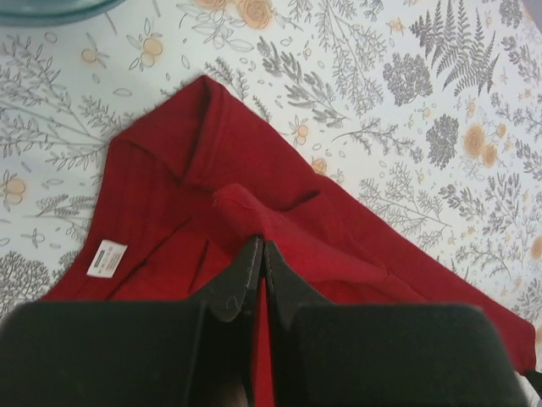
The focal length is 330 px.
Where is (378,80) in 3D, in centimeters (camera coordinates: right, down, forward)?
(11.3, -12.4, 32.7)

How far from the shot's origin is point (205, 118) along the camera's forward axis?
239 millimetres

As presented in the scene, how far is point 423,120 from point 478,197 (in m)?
0.15

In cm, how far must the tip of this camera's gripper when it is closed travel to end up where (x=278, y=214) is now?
12.6

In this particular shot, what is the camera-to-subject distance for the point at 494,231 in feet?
1.53

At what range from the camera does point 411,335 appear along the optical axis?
0.03 metres

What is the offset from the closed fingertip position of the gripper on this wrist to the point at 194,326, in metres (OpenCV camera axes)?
(-0.005, -0.006, -0.117)

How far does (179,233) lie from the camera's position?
0.832 feet

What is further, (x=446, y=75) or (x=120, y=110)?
(x=446, y=75)

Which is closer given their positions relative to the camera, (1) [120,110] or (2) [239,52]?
(1) [120,110]

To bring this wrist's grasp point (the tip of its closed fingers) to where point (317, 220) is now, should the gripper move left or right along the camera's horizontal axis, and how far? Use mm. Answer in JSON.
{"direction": "right", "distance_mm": 48}

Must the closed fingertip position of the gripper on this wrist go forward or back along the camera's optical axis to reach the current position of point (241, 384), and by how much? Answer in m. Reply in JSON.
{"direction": "back", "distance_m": 0.084}

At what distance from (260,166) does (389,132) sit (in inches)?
6.31

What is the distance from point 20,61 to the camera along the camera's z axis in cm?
20.2

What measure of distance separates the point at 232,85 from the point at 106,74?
0.09 meters

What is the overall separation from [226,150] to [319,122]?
0.10 metres

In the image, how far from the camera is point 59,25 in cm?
20.8

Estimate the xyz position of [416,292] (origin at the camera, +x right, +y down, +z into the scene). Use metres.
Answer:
(0.172, 0.096, 0.373)

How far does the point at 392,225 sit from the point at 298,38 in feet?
0.72

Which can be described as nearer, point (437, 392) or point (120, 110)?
point (437, 392)

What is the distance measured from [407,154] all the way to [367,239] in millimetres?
108

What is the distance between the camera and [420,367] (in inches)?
1.16

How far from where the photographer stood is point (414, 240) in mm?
391

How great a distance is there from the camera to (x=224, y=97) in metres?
0.24

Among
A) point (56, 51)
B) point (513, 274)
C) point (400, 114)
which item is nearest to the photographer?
point (56, 51)

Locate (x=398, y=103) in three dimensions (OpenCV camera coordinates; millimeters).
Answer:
(140, -107, 344)

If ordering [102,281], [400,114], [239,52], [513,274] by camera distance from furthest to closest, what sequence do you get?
1. [513,274]
2. [400,114]
3. [239,52]
4. [102,281]
